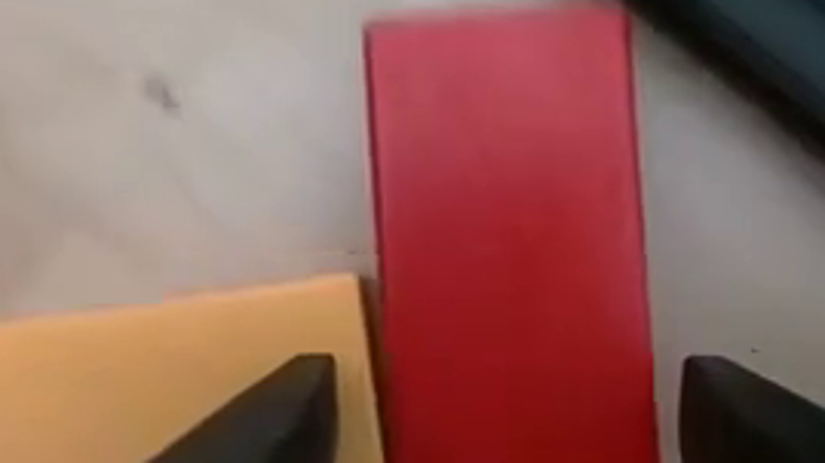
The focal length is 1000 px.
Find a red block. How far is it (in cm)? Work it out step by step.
Position in the image: (501, 90)
Edge pixels: (380, 287), (643, 271)
Size in the image = sqrt((643 - 380)^2 + (287 - 271)^2) = 263 px
Real size ≈ 2.6 cm
Depth = focal length * real size / size in the image = 1000 * 2.6 / 263 = 9.9 cm
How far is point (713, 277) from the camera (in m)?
0.112
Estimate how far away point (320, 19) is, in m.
0.114
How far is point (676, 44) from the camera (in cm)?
11.2
